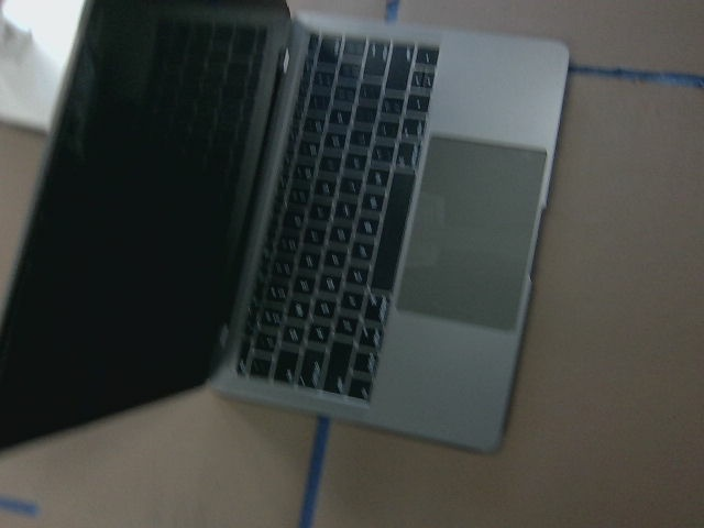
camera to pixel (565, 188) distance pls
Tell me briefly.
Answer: Maybe 15 inches.
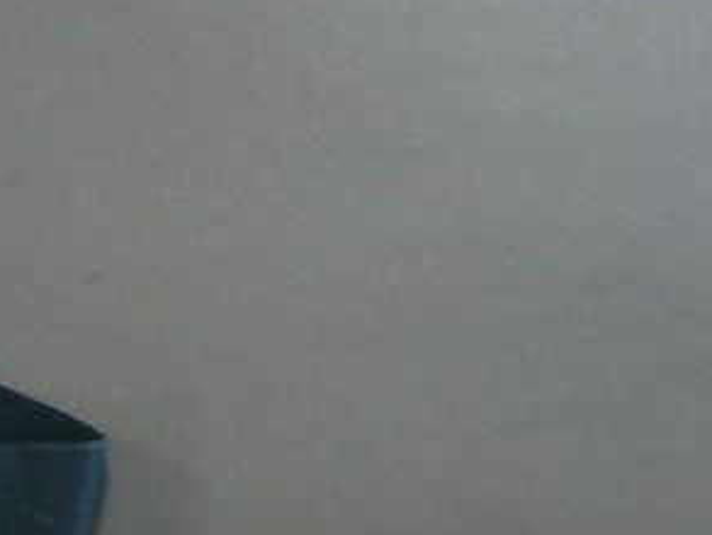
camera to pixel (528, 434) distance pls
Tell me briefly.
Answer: Maybe 9 inches.
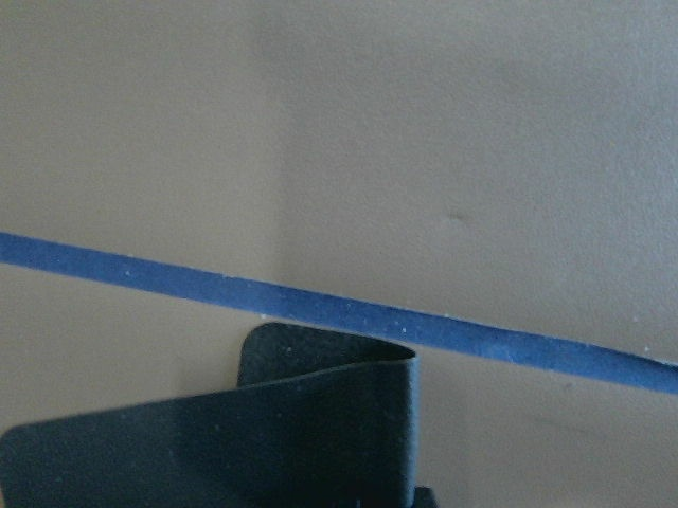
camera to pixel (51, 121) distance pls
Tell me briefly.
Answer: Maybe 6 inches.
